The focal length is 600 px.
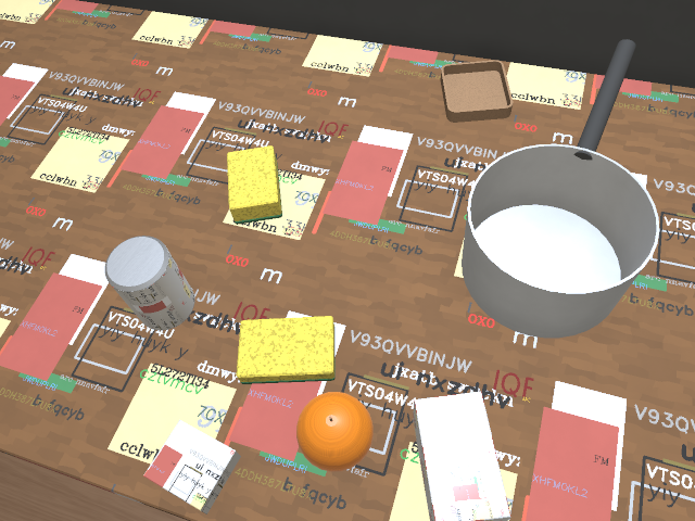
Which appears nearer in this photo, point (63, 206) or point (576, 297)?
point (576, 297)

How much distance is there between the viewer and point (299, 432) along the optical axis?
24.12 inches

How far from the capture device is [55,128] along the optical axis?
0.954m

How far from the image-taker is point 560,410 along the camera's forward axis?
66.1 cm

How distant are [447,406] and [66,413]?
44.4 centimetres

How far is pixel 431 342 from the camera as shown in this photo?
71.4 centimetres

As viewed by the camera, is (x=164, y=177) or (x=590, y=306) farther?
(x=164, y=177)

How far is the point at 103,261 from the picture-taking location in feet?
2.663

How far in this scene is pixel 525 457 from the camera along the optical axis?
638 millimetres

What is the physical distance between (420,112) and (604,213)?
1.020 feet

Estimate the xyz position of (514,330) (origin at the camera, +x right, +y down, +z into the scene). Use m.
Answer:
(0.197, 0.083, 0.713)

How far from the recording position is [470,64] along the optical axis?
929 mm

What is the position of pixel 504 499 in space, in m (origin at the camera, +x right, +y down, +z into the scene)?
(0.144, 0.220, 0.553)

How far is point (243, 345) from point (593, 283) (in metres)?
0.427

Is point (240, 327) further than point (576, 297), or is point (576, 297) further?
point (240, 327)

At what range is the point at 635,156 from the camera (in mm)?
836

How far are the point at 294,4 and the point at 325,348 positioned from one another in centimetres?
60.2
